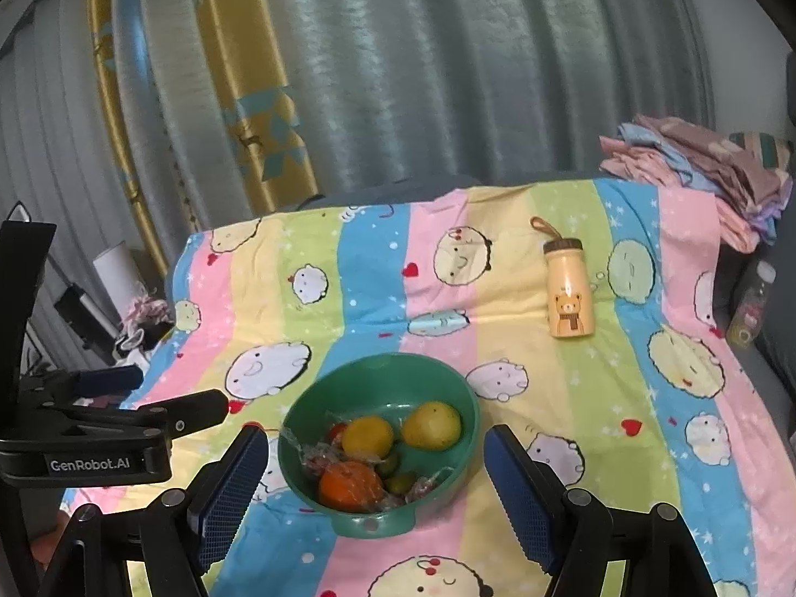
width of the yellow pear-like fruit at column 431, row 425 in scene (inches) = 2.6
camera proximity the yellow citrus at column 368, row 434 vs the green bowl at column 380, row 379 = yellow citrus
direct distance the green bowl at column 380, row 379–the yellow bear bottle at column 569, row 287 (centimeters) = 29.3
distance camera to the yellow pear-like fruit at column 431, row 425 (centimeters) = 34.0
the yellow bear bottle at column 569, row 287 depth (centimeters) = 41.6
